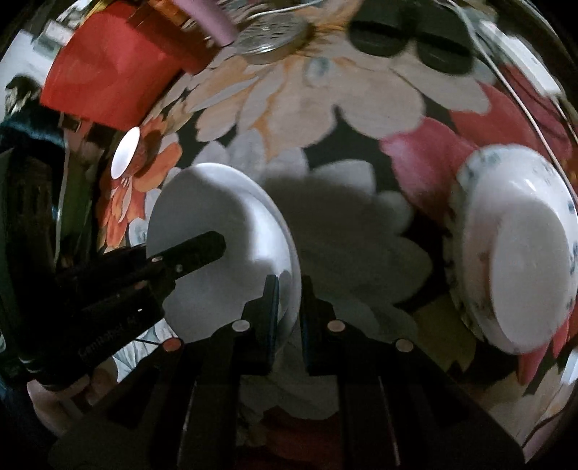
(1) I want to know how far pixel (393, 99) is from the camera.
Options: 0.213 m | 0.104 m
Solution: 0.213 m
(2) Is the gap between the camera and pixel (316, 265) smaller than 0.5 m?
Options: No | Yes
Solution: Yes
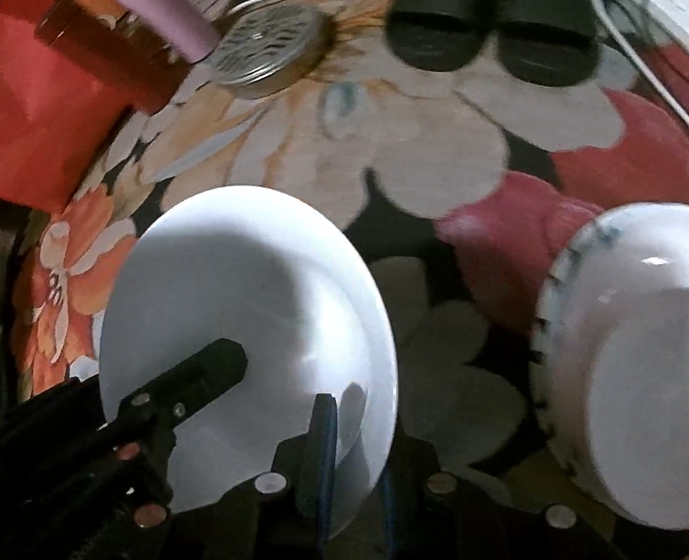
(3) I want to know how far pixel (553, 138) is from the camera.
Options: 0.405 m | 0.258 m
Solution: 0.258 m
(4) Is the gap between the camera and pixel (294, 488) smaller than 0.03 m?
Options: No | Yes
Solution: No
